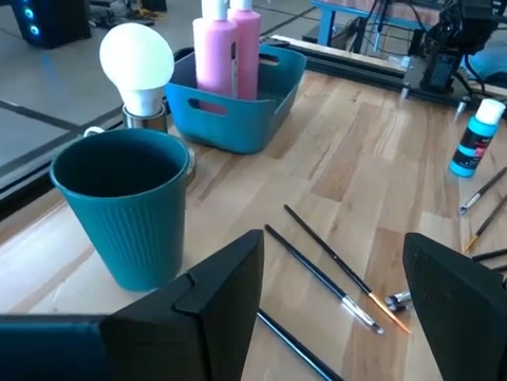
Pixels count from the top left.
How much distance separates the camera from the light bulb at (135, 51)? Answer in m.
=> 0.278 m.
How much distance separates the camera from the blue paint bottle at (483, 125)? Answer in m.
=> 0.412 m.
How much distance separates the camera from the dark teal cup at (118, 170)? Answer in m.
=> 0.258 m.
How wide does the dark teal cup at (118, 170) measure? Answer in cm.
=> 7.6 cm.
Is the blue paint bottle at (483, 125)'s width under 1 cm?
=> No.
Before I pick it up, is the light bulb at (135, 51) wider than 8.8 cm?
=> No.
